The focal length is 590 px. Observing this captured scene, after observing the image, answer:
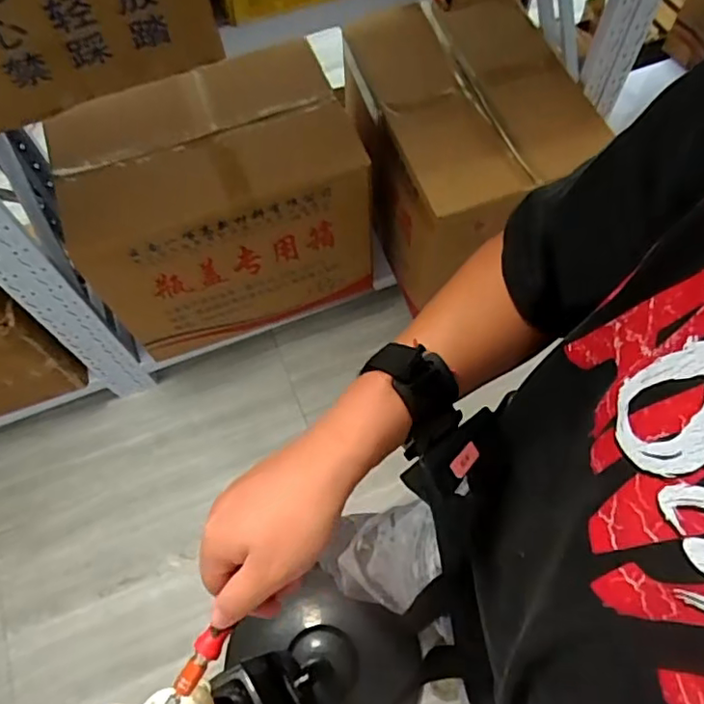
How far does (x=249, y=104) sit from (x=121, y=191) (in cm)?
35.0

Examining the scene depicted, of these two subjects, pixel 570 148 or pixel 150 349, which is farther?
pixel 150 349

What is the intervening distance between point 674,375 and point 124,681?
141.7 centimetres

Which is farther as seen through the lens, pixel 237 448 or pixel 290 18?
pixel 237 448

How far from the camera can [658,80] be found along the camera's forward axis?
5.994ft

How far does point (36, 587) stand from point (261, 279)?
889mm

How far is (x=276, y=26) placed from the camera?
81.6 cm

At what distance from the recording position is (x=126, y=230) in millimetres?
1051

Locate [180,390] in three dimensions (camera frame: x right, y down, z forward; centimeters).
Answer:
(-45.4, 10.1, 155.9)

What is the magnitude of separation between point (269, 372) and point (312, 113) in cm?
69.1

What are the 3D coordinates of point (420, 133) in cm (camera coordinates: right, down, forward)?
(13.6, -43.1, 115.9)

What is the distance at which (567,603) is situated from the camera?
294mm

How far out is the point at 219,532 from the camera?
33.3 cm

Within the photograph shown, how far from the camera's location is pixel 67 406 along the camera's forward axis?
1.539m

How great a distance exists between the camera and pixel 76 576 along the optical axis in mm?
1382

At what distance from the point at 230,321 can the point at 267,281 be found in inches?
6.15

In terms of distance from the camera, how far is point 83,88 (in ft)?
2.327

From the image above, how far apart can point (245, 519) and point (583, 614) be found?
18.0 centimetres

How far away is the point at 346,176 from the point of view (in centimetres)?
112.1

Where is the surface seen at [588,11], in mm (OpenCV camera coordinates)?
(764, -1101, 1897)

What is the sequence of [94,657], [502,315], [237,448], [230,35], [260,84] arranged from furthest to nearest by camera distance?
[237,448]
[94,657]
[260,84]
[230,35]
[502,315]

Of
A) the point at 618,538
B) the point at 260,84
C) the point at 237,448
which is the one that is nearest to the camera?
the point at 618,538
